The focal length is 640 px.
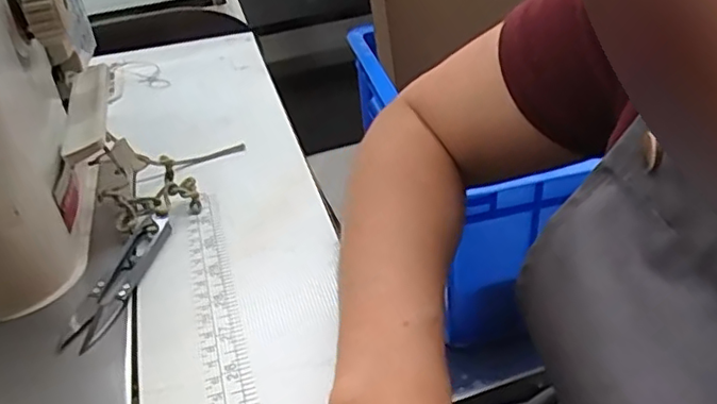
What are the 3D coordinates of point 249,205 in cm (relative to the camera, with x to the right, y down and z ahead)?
(-7.2, 0.2, 42.2)

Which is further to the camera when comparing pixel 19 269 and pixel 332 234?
pixel 332 234

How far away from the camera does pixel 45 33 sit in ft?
1.168

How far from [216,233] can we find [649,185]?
25.9 centimetres

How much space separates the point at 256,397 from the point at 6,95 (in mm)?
253

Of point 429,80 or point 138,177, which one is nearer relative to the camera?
point 429,80

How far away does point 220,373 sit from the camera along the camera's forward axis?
12.26 inches

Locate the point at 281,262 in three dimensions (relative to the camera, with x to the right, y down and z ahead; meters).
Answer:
(-0.045, 0.035, 0.377)

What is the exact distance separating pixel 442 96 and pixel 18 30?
241 millimetres

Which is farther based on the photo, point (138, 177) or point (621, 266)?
point (138, 177)

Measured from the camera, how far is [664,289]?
21.9cm

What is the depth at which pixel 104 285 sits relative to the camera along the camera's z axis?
35.8 centimetres

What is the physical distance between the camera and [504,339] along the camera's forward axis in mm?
635

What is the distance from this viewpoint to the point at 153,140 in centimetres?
48.7

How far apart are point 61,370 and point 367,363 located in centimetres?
16.6

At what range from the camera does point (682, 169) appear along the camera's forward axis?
209mm

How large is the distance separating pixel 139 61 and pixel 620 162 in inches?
19.78

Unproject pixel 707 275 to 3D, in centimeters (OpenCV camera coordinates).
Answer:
(11.3, 2.4, 20.6)

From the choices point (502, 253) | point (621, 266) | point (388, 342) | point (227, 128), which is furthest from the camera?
point (502, 253)

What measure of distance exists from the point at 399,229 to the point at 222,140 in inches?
8.81

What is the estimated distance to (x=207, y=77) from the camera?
23.12 inches

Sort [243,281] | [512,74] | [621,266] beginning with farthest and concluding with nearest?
[243,281] > [512,74] > [621,266]

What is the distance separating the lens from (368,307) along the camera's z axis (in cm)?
28.7
